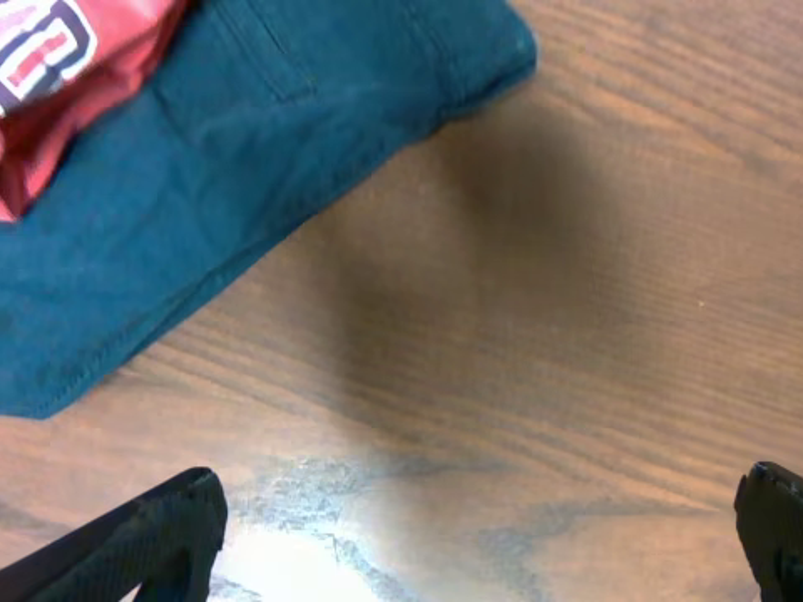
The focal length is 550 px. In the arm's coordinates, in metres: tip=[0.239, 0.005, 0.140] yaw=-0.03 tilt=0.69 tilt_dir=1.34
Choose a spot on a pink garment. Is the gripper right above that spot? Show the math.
Pink garment: pixel (49, 59)
Going straight down, the gripper lands at: (422, 451)
Offset right in the image ≈ -0.121 m
Offset up in the image ≈ 0.115 m
Image right, in the arm's axes = (cos(yaw), sin(yaw)) = (cos(-0.03), sin(-0.03)) = (1.000, -0.030)
Image up, in the arm's axes = (-sin(yaw), cos(yaw)) = (0.030, 1.000)
Move = offset right · image right + offset up · image up = -0.121 · (1.000, -0.030) + 0.115 · (0.030, 1.000) = (-0.118, 0.119) m
Goal = tip + move = (0.239, 0.005) + (-0.118, 0.119) = (0.121, 0.124) m
Distance to move = √((-0.118)² + 0.119²) = 0.168 m
Lined up (within 0.02 m)? 0.168 ≥ 0.02, so no
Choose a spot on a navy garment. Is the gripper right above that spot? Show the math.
Navy garment: pixel (298, 86)
Going straight down, the gripper lands at: (422, 451)
Offset right in the image ≈ -0.056 m
Offset up in the image ≈ 0.137 m
Image right, in the arm's axes = (cos(yaw), sin(yaw)) = (cos(-0.03), sin(-0.03)) = (1.000, -0.030)
Image up, in the arm's axes = (-sin(yaw), cos(yaw)) = (0.030, 1.000)
Move = offset right · image right + offset up · image up = -0.056 · (1.000, -0.030) + 0.137 · (0.030, 1.000) = (-0.052, 0.139) m
Goal = tip + move = (0.239, 0.005) + (-0.052, 0.139) = (0.187, 0.144) m
Distance to move = √((-0.052)² + 0.139²) = 0.148 m
Lined up (within 0.02 m)? 0.148 ≥ 0.02, so no
